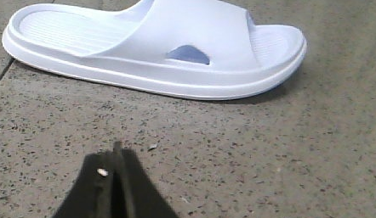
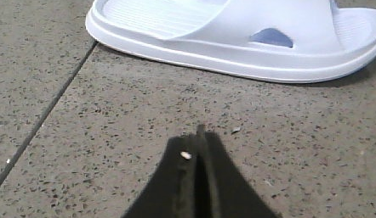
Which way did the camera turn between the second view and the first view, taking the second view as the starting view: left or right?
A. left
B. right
B
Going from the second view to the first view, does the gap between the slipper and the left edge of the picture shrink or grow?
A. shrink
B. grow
A
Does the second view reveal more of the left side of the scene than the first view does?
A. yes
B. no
A
